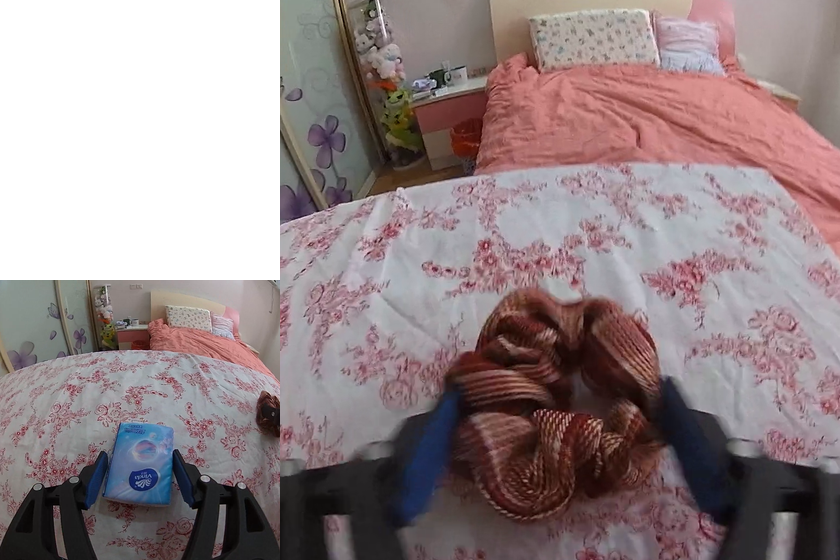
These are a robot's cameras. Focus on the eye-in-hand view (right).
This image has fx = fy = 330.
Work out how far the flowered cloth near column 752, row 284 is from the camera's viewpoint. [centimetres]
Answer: 16.4 centimetres, roughly.
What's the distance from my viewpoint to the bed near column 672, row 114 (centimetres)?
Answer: It's about 103.3 centimetres away.
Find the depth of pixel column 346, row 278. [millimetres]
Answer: Depth: 184 millimetres.
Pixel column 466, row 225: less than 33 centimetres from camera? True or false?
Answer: true
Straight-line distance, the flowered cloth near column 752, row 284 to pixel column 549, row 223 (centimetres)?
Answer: Just about 12.6 centimetres.
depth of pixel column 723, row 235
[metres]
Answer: Roughly 0.192 metres.
